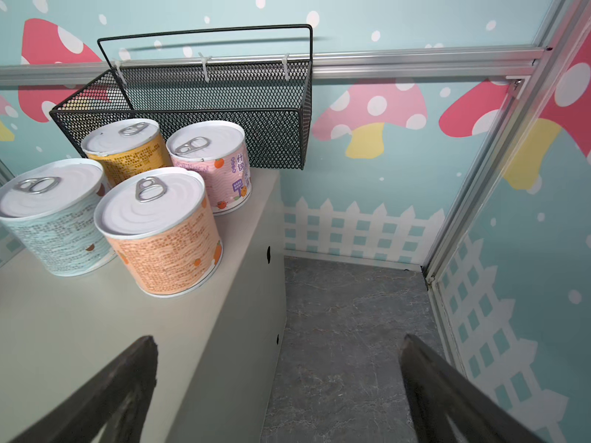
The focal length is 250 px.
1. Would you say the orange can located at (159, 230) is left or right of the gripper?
left
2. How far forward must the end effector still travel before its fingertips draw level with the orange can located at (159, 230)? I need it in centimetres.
7.1 centimetres
